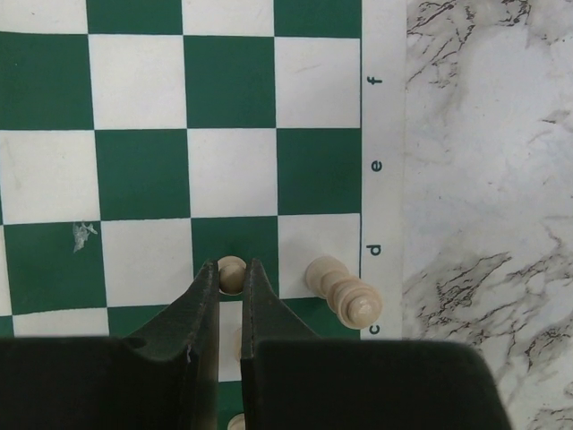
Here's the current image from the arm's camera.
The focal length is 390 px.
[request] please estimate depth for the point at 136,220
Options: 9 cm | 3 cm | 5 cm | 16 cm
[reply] 16 cm
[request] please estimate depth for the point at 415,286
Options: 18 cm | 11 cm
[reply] 18 cm
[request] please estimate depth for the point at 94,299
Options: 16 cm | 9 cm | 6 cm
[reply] 16 cm
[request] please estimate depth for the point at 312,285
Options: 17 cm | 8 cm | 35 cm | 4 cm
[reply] 17 cm
